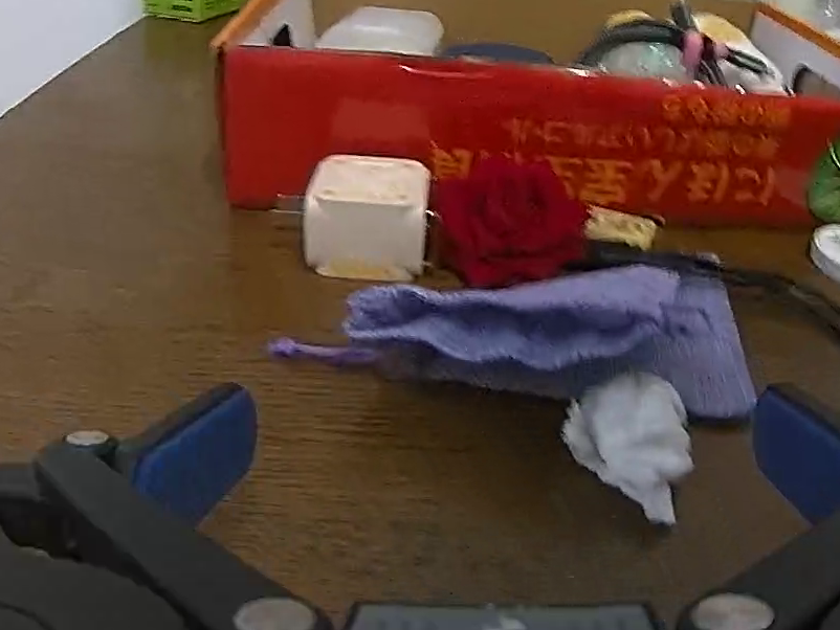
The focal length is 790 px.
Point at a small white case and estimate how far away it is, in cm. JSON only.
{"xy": [367, 208], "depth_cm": 27.2}
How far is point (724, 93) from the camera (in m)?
0.31
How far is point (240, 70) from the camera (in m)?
0.29
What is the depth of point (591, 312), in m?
0.22
